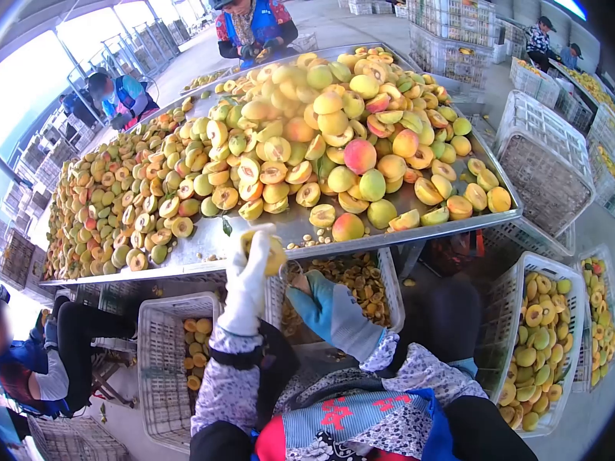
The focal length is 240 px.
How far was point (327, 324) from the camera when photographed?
0.987 feet

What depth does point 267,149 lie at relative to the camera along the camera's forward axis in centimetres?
47.9

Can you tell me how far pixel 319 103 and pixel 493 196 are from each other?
0.42 meters

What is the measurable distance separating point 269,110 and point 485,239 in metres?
0.87

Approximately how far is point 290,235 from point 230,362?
29.2 centimetres

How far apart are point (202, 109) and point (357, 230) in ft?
3.77

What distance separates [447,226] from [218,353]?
1.479 feet

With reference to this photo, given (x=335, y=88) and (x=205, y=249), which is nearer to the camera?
(x=335, y=88)

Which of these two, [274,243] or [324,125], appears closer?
[274,243]

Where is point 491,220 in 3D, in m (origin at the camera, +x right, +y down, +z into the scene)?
(0.379, -0.024, 0.375)

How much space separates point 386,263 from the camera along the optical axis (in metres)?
0.58

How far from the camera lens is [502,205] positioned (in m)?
0.38

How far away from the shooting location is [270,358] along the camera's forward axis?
0.34 meters

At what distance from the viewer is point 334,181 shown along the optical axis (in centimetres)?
48.5

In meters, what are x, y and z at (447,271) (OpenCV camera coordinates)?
(0.462, 0.131, 0.668)

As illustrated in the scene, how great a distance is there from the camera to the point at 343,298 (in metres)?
0.32

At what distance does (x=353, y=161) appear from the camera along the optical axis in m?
0.44

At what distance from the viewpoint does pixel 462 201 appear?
0.41m

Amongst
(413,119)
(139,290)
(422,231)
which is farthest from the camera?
(139,290)

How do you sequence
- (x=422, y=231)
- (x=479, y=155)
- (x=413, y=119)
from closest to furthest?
(x=422, y=231) → (x=413, y=119) → (x=479, y=155)

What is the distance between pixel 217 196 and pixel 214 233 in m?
0.10

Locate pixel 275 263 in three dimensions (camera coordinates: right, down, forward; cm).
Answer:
(-4.8, 4.9, 34.7)
